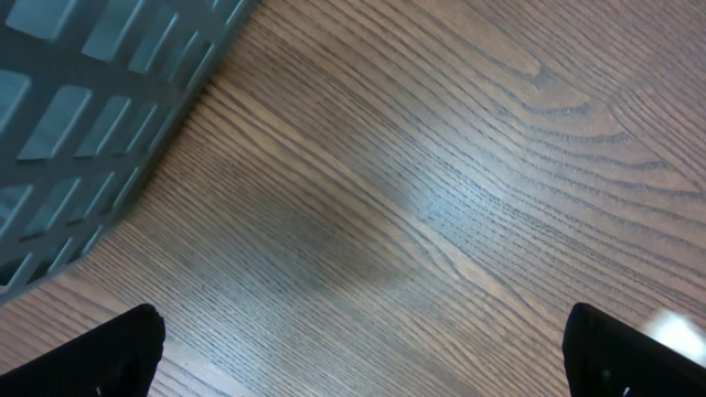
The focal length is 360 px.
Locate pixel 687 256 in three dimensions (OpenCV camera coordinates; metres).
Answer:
(0.218, 0.037, 0.233)

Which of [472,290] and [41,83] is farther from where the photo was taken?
[472,290]

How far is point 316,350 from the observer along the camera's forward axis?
24.0 centimetres

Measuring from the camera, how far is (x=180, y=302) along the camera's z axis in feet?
0.774

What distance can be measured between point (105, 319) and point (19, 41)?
8.42 inches

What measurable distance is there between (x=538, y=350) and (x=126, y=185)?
27.1cm

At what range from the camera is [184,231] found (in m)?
0.231

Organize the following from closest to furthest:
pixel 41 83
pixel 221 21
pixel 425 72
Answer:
pixel 41 83, pixel 221 21, pixel 425 72

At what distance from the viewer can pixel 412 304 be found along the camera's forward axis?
0.236 metres

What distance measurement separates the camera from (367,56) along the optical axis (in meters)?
0.220

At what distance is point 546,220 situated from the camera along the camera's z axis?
0.230m

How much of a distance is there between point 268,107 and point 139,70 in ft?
0.318

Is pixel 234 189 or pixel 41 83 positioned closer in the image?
pixel 41 83

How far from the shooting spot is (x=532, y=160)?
226mm

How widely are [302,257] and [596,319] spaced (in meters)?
0.177

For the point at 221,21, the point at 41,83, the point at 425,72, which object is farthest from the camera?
the point at 425,72

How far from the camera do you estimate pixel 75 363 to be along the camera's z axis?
6.5cm

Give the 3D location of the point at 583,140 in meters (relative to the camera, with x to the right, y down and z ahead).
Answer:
(0.144, -0.038, 0.225)

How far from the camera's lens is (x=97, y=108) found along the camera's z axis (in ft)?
0.395

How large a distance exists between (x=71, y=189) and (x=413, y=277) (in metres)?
0.185

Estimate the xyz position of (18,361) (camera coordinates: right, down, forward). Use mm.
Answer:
(-229, 109, 241)

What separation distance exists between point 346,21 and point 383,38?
0.96 inches
